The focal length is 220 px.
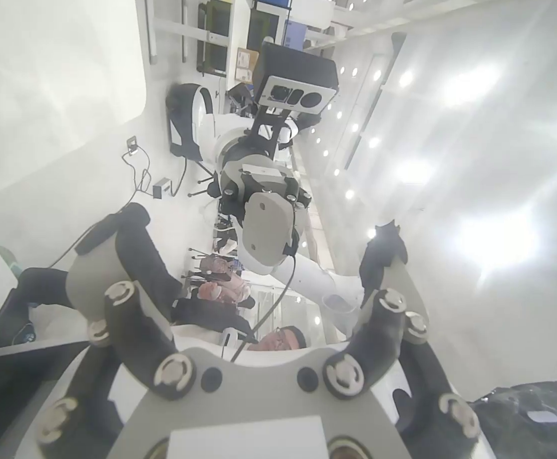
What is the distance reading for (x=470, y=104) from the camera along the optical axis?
384.0 centimetres

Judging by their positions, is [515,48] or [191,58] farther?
[515,48]

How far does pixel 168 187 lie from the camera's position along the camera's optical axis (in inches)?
87.40

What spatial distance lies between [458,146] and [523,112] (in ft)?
2.618

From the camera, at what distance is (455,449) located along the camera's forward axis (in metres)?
0.059

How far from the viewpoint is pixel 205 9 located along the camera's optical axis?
2.076 m

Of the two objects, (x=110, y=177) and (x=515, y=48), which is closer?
(x=110, y=177)

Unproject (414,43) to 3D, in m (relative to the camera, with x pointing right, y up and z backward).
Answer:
(2.908, 4.014, -4.838)

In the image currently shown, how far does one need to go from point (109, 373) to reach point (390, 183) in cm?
563.2

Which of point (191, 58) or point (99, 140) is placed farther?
point (191, 58)

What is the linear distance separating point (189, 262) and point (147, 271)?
4025 mm

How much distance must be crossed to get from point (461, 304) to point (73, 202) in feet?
15.925

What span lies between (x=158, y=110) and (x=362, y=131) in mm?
5497

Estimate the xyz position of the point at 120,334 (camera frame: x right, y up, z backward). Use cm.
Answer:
(-4.5, -3.0, -6.3)

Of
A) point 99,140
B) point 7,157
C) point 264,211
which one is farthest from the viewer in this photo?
point 99,140

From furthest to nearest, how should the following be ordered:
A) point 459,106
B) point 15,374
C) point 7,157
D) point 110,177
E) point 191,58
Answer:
point 459,106, point 191,58, point 110,177, point 15,374, point 7,157

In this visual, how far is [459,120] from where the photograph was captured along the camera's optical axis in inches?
156.14

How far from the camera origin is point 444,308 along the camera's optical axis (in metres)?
3.886

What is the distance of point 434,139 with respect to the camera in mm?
4288

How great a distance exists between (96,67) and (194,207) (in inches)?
125.93

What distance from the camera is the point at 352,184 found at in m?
6.006

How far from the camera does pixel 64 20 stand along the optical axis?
0.804 feet

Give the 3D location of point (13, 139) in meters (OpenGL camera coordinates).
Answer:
(-0.282, 0.096, -0.216)
